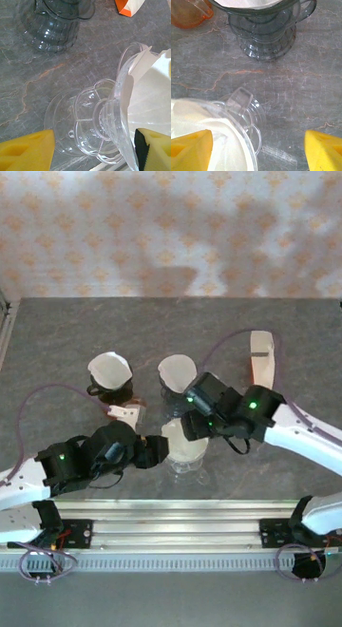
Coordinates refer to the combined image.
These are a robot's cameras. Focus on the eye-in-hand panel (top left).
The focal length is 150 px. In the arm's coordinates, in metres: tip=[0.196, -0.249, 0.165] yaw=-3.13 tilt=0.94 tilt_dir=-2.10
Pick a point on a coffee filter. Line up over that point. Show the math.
Coffee filter: at (161, 104)
Spot straight below the gripper: (35, 133)
Gap right in the image: about 0.087 m
Gap up in the image: about 0.029 m
Image right, in the arm's axes = (cos(yaw), sin(yaw)) = (cos(-3.13), sin(-3.13)) = (-1.000, -0.012)
Image up, in the arm's axes = (-sin(yaw), cos(yaw)) = (0.012, -1.000)
Move = gap right * image right + gap up * image up = 0.087 * (-1.000, -0.012) + 0.029 * (0.012, -1.000) = (-0.087, -0.030) m
Target = tip + move = (0.196, -0.249) + (-0.087, -0.030) = (0.109, -0.279) m
Distance to move = sqrt((-0.087)^2 + (-0.030)^2) = 0.092 m
Lined up before the move (within 0.02 m)? 0.092 >= 0.02, so no
